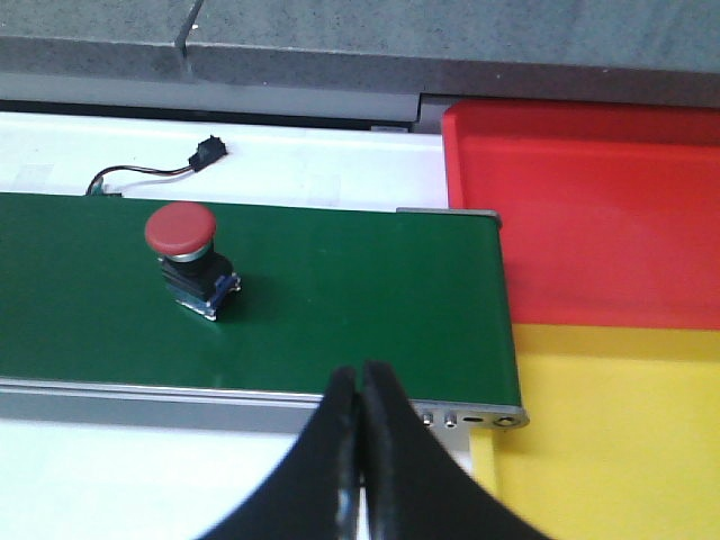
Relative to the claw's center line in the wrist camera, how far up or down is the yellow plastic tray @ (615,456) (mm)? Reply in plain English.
187mm down.
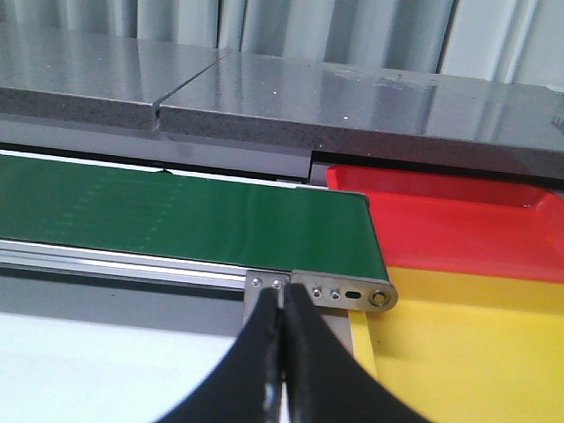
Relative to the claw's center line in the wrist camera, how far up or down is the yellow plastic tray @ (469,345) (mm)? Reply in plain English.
170mm down.
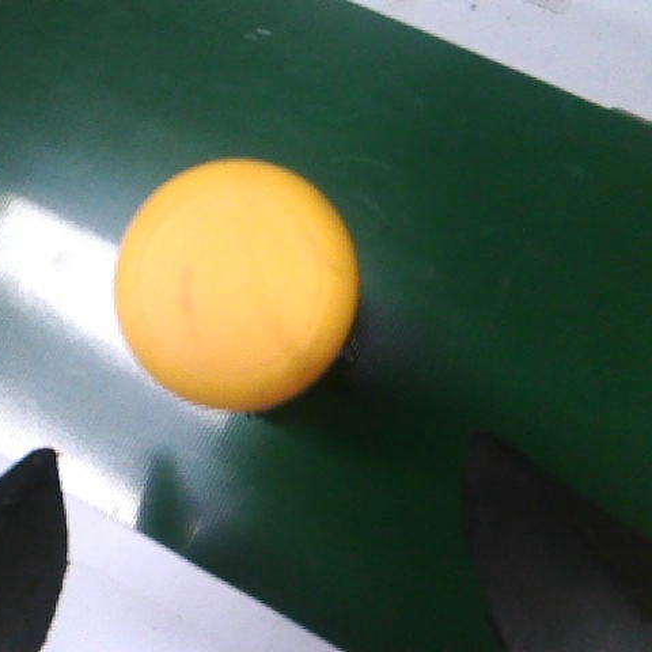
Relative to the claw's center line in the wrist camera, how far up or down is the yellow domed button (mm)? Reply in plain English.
38mm up.
